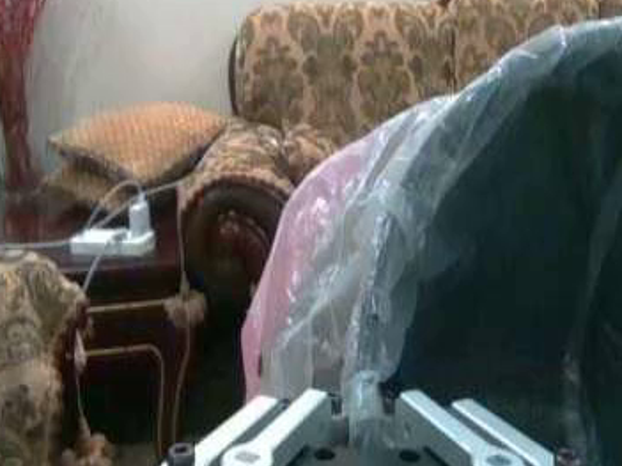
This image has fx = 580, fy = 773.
Please determine how far apart pixel (75, 22) and pixel (64, 107) are. I need it in centimetres. Number only.
=> 25
What distance is there between pixel (96, 75) and pixel (484, 7)? I need it in centimetres. Number only.
=> 144
Along the viewing direction, how far away is pixel (209, 364)? I need it in centimetres. Number only.
=> 155
how far apart pixel (209, 364) and pixel (62, 84)
I need it in centimetres. Number only.
=> 115
depth of pixel (355, 20)
I need it in centimetres. Number only.
=> 191
Say the depth of pixel (484, 7). I need it in centimetres. Number only.
=> 194
In this picture, how far from the camera is pixel (64, 107)? I need it in centimetres. Number only.
=> 219
What's the distance from my viewpoint to pixel (62, 84)? I need it in centimetres. Number only.
=> 218
